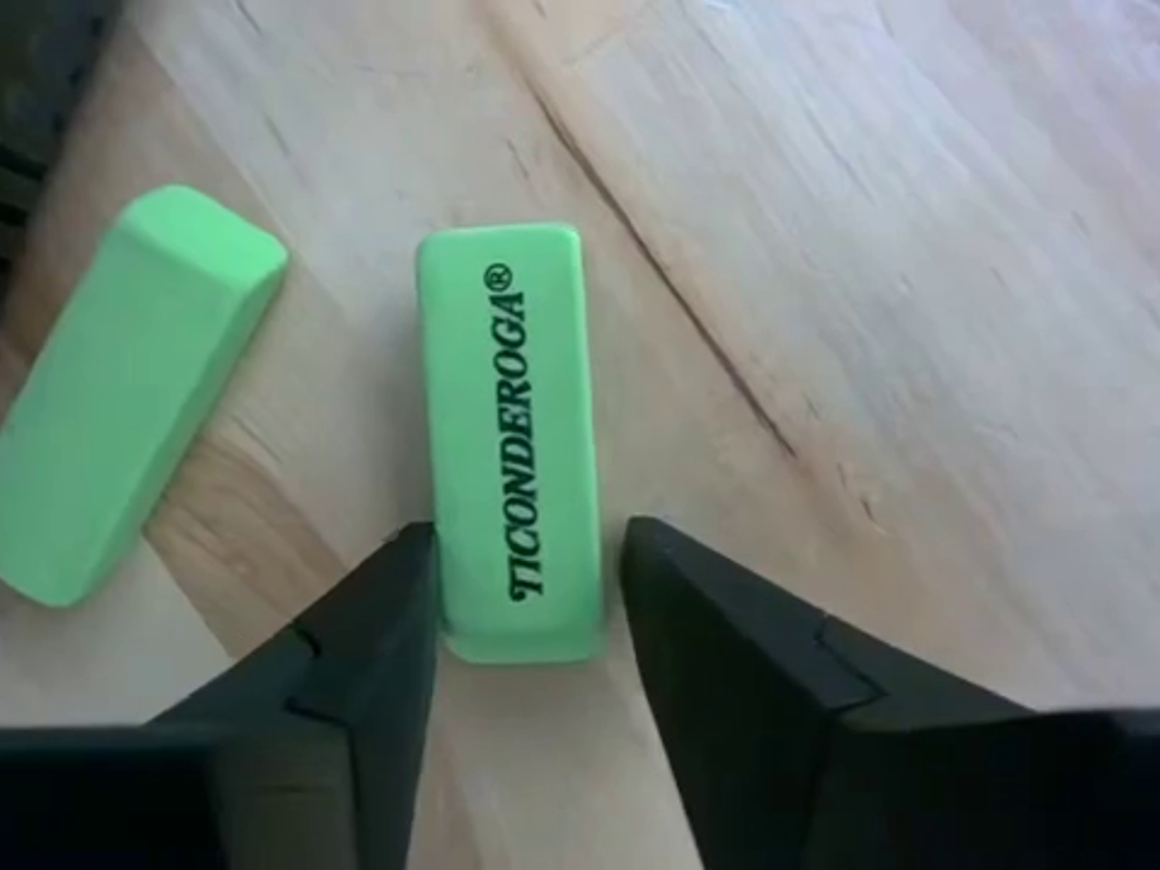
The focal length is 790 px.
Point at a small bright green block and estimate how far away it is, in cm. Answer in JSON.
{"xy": [163, 315], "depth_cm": 10.5}
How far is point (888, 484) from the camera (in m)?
0.104
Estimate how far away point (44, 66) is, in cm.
9.9
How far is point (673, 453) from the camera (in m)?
0.107
